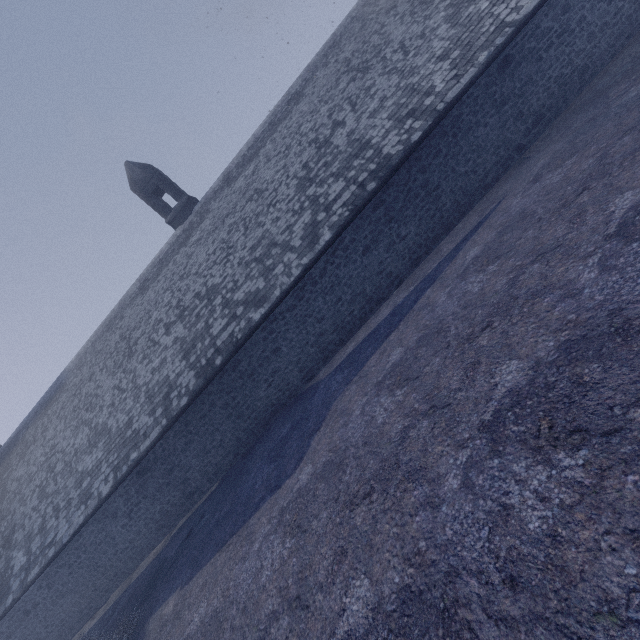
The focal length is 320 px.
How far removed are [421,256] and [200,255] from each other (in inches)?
390

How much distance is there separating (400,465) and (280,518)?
323cm

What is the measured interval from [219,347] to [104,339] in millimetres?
9427

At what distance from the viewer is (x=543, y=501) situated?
288 cm

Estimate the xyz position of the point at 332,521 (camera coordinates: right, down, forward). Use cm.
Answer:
(20, 320, 507)

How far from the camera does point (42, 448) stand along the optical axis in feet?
52.5

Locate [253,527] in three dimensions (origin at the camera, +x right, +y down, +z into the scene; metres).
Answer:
(-1.49, 4.64, 7.15)

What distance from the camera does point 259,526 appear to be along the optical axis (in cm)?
695

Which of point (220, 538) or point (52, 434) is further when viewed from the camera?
point (52, 434)

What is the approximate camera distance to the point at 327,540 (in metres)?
4.85

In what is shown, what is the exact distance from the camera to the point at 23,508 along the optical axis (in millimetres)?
14992

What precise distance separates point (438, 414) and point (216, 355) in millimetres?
8723

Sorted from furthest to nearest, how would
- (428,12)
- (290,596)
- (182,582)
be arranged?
1. (428,12)
2. (182,582)
3. (290,596)

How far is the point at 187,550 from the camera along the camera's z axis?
959 centimetres

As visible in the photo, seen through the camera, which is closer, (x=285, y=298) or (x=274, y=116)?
(x=285, y=298)

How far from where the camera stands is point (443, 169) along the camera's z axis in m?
10.5

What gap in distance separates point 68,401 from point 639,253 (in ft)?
70.8

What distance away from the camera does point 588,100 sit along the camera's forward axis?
9.12 meters

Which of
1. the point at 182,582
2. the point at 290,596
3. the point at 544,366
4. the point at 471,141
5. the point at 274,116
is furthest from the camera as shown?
the point at 274,116

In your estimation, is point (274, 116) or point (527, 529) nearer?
point (527, 529)

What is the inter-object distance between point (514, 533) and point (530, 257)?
15.5ft

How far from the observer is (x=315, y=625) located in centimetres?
393

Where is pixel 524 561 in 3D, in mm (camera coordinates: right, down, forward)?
(1712, 2022, 2680)
